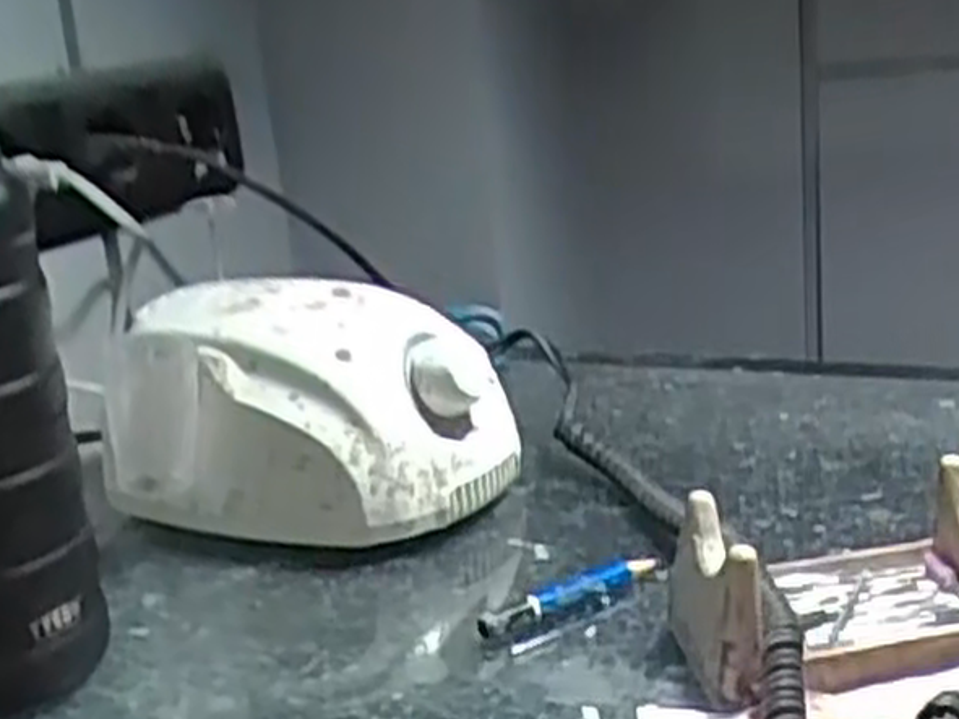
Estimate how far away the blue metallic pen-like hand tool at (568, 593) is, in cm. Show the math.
Edges: (477, 625), (660, 565)
Actual span parallel to the image plane ≈ 6.2 cm
Span in the image = √((660 - 477)² + (625 - 565)²) = 193 px
Focal length ≈ 1270 px
Depth = focal length × actual span / span in the image = 1270 × 6.2 / 193 = 40.8 cm
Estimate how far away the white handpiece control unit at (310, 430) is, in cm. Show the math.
Edges: (103, 422), (518, 425)
Actual span parallel to the image plane ≈ 15.5 cm
Span in the image = √((518 - 103)² + (425 - 422)²) = 415 px
Depth = focal length × actual span / span in the image = 1270 × 15.5 / 415 = 47.4 cm
